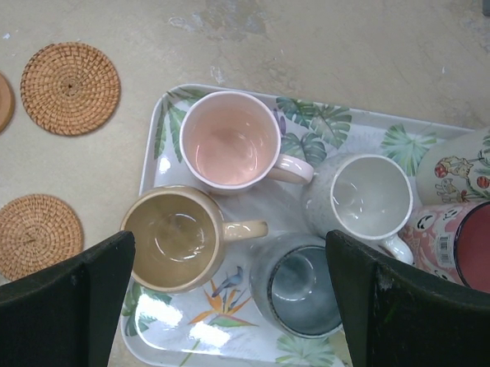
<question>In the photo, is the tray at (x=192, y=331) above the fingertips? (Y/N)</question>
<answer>N</answer>
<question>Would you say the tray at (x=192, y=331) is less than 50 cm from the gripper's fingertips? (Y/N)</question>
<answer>Y</answer>
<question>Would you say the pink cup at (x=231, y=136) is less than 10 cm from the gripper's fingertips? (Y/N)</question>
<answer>N</answer>
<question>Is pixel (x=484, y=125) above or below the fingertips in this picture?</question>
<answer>above</answer>
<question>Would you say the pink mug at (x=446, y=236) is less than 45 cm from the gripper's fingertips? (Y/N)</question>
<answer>Y</answer>
